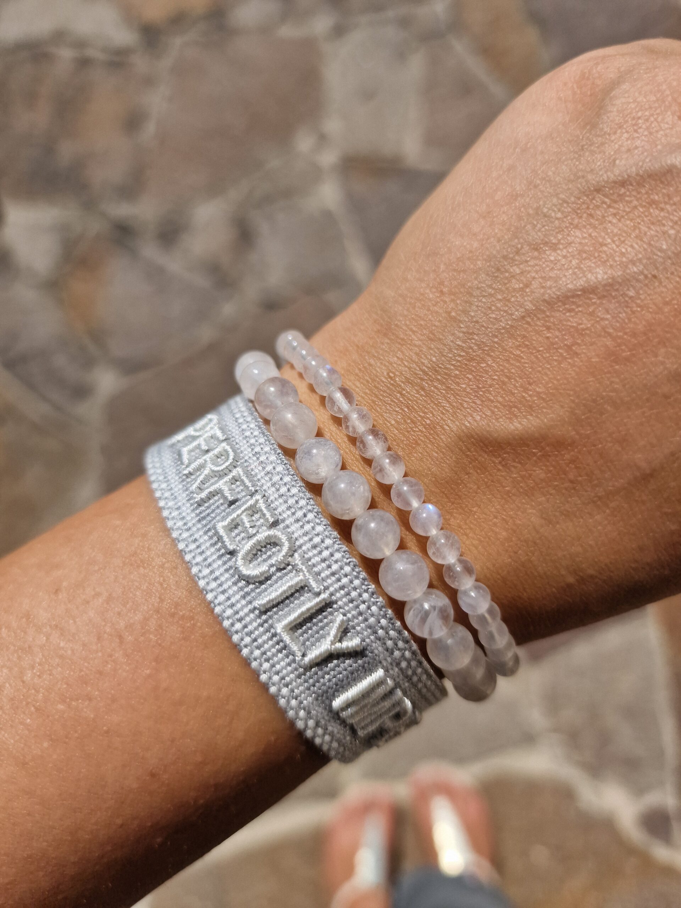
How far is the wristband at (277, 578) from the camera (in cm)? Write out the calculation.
Opposite edges: (182, 430), (392, 738)
True size ≈ 6.3 cm
Apparent size = √((392 − 182)² + (738 − 430)²) = 373 px
Focal length ≈ 600 px
Depth = focal length × true size / apparent size = 600 × 6.3 / 373 = 10.1 cm
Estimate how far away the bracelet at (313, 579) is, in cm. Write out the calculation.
Opposite edges: (180, 432), (389, 738)
True size ≈ 6.2 cm
Apparent size = √((389 − 180)² + (738 − 432)²) = 371 px
Depth = focal length × true size / apparent size = 600 × 6.2 / 371 = 10.0 cm
